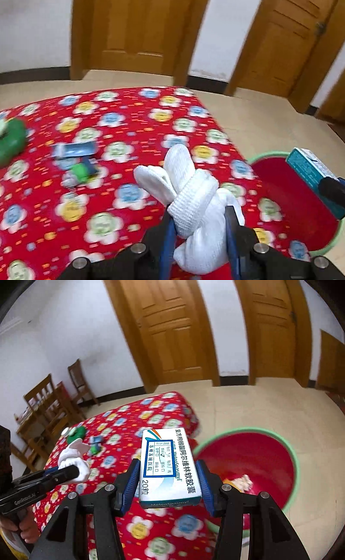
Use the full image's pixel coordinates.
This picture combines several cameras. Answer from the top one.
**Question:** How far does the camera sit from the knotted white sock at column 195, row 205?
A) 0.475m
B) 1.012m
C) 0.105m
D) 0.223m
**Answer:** C

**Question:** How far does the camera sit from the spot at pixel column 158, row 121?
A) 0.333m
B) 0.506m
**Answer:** A

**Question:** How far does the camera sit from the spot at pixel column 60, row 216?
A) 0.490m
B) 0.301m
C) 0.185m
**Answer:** C

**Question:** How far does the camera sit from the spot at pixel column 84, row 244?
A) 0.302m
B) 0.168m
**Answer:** B

